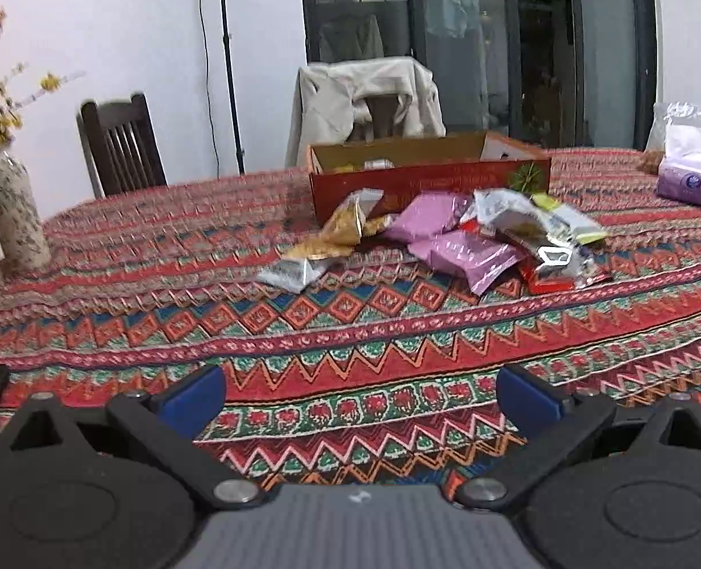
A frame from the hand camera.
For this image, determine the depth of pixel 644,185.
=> 0.62 m
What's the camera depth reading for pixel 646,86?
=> 2.10 m
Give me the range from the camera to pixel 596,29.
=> 1.96 m
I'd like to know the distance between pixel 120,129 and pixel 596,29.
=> 2.64 m
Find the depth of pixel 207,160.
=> 1.78 m
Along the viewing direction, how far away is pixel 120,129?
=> 1.00 m
